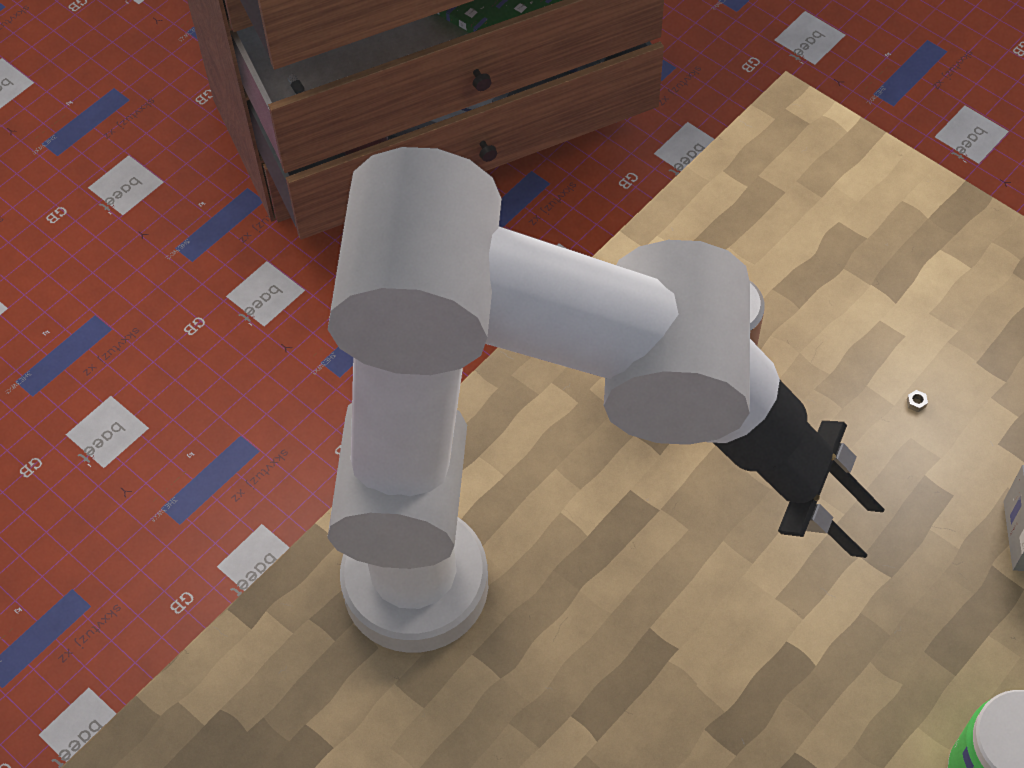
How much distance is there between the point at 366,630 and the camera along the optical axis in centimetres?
136.9

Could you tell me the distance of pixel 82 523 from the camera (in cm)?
242.4

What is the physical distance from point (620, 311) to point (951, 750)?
52.4 cm

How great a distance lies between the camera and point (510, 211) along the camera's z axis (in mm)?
2704

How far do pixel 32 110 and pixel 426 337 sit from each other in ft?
6.770

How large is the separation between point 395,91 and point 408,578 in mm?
1170

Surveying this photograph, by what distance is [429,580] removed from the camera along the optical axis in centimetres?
132.4

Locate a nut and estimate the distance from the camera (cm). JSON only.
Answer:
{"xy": [915, 405], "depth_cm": 148.3}

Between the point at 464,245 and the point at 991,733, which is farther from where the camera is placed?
the point at 991,733

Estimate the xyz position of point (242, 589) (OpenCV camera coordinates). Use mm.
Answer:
(-386, 294, 2364)

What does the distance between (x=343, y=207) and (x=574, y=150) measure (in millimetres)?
480

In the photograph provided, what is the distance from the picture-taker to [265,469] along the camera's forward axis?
2.465 m

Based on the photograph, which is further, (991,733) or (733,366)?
(991,733)

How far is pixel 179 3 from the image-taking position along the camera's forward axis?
9.705 feet

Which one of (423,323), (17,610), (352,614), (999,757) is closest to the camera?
(423,323)

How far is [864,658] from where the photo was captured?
1.369 m

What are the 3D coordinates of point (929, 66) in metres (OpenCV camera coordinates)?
(0.720, -0.548, 2.849)

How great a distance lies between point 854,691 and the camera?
1354 millimetres
